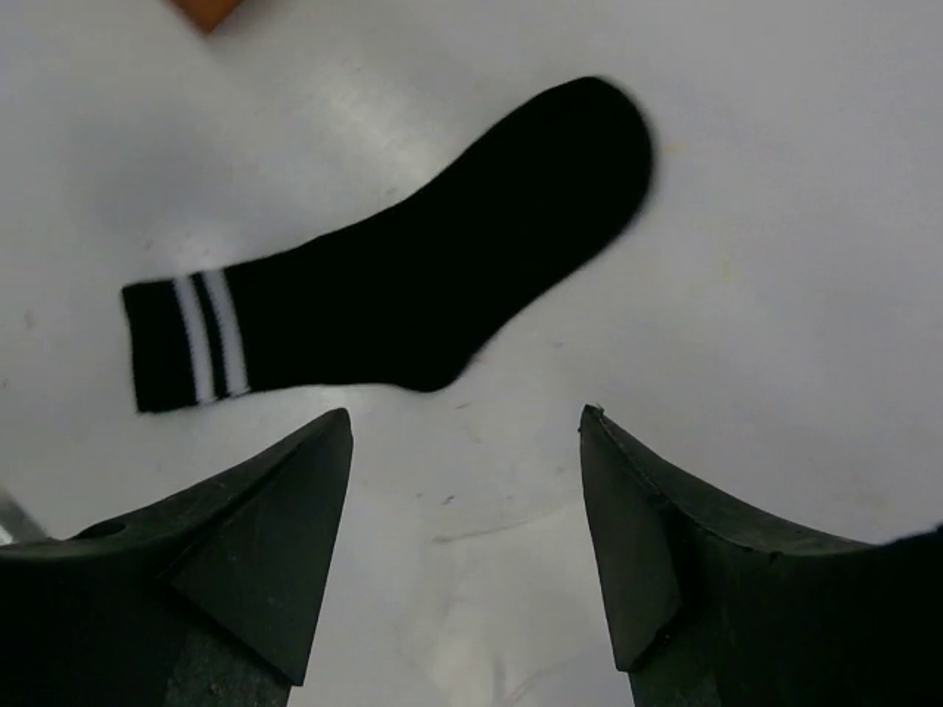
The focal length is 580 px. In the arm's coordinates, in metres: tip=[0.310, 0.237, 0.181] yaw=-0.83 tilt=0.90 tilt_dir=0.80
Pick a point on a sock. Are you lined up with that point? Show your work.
Sock: at (391, 298)
Going straight down, the gripper lands at: (501, 392)
Error right in the picture ~ -0.060 m
Error up in the picture ~ 0.052 m
Picture right, in the arm's axes = (cos(yaw), sin(yaw)) = (cos(-0.83), sin(-0.83)) = (0.675, -0.738)
Picture up, in the arm's axes = (-sin(yaw), cos(yaw)) = (0.738, 0.675)
Move = error right * picture right + error up * picture up = -0.060 * (0.675, -0.738) + 0.052 * (0.738, 0.675) = (-0.002, 0.079) m
Goal = tip + move = (0.310, 0.237) + (-0.002, 0.079) = (0.308, 0.316) m
Distance to move = sqrt((-0.002)**2 + 0.079**2) = 0.079 m
Lined up (within 0.02 m)? 0.079 >= 0.02, so no
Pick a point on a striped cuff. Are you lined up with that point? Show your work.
Striped cuff: at (187, 361)
Going straight down, the gripper lands at: (501, 392)
Error right in the picture ~ -0.178 m
Error up in the picture ~ 0.017 m
Picture right, in the arm's axes = (cos(yaw), sin(yaw)) = (cos(-0.83), sin(-0.83)) = (0.675, -0.738)
Picture up, in the arm's axes = (-sin(yaw), cos(yaw)) = (0.738, 0.675)
Move = error right * picture right + error up * picture up = -0.178 * (0.675, -0.738) + 0.017 * (0.738, 0.675) = (-0.108, 0.143) m
Goal = tip + move = (0.310, 0.237) + (-0.108, 0.143) = (0.202, 0.380) m
Distance to move = sqrt((-0.108)**2 + 0.143**2) = 0.179 m
Lined up (within 0.02 m)? 0.179 >= 0.02, so no
